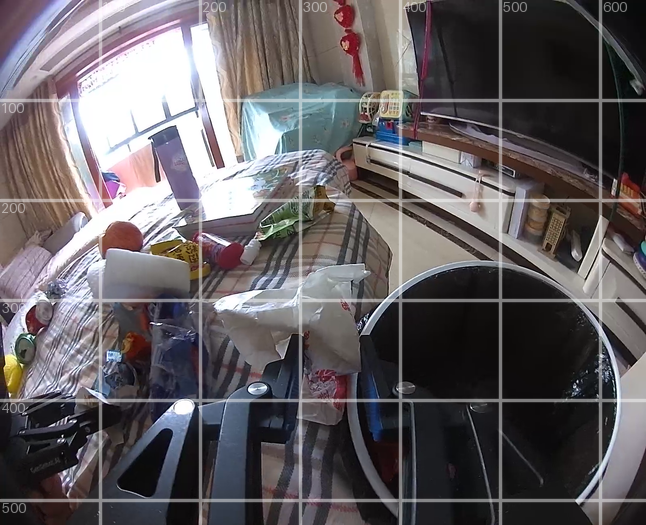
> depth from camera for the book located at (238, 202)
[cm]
approx. 35.2cm
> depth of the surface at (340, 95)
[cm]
approx. 141.0cm
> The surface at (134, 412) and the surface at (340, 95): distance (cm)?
approx. 190.6cm
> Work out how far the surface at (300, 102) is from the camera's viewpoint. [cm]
approx. 152.3cm
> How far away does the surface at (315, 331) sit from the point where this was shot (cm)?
approx. 10.0cm
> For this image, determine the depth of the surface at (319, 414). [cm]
approx. 11.7cm
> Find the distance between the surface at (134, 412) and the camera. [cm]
approx. 13.8cm
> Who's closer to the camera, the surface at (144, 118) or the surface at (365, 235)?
the surface at (365, 235)
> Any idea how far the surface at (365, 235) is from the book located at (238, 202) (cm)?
approx. 19.9cm
